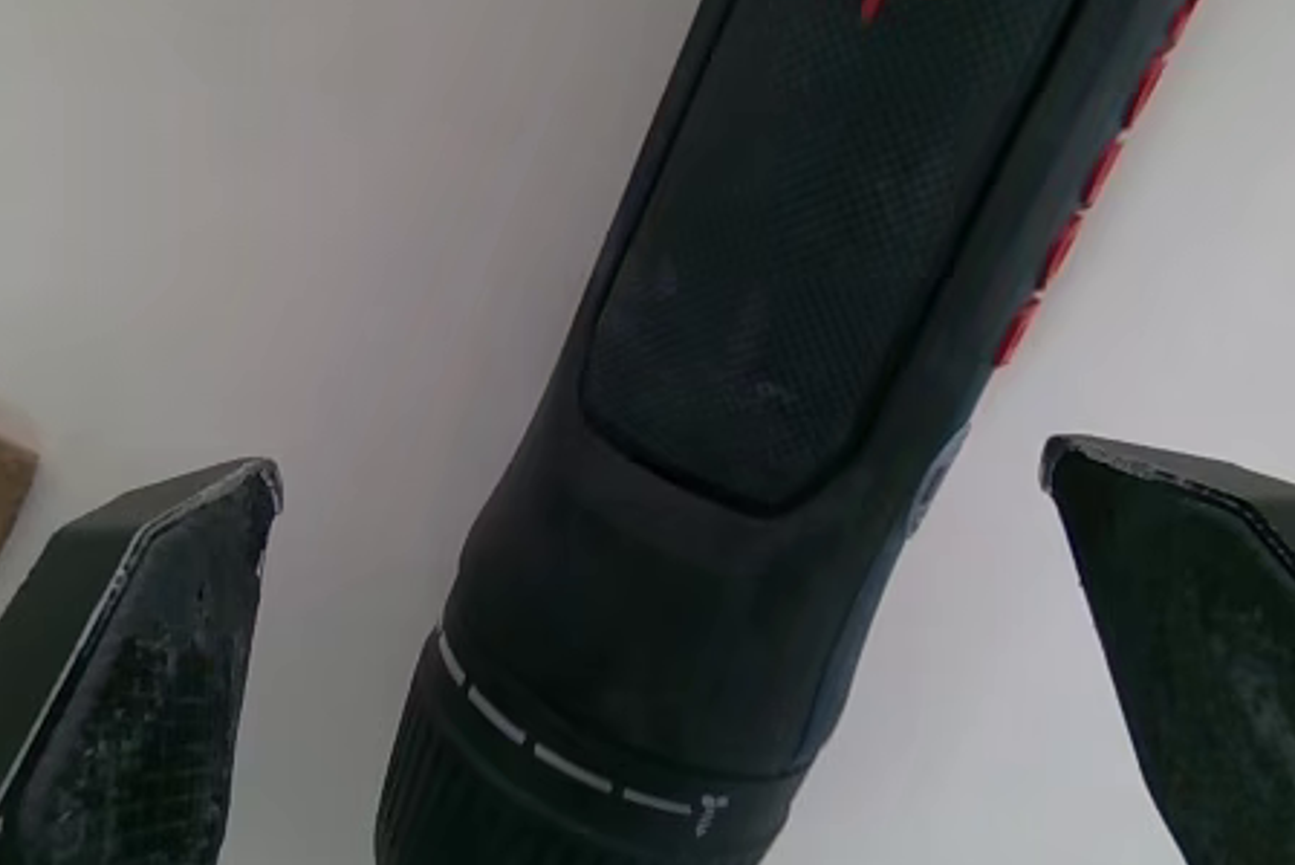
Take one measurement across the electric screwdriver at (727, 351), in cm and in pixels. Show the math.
Physical size ≈ 3.8 cm
Endpoints: (586, 284), (949, 458)
Size in the image = sqrt((949 - 586)^2 + (458 - 284)^2) = 403 px
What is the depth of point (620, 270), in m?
0.11
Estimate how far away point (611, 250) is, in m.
0.11
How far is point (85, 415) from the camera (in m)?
0.16
